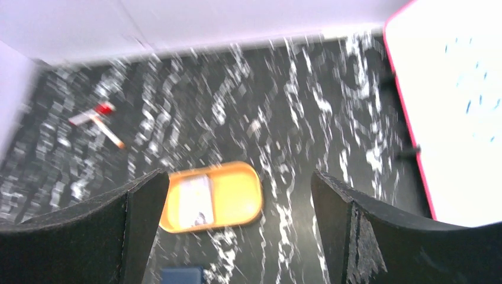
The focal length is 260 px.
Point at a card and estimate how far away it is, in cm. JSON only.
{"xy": [196, 190], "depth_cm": 47.3}
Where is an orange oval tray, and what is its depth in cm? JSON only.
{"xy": [235, 184], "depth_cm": 48.1}
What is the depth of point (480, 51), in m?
0.36
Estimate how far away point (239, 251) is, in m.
0.44
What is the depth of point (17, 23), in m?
0.63
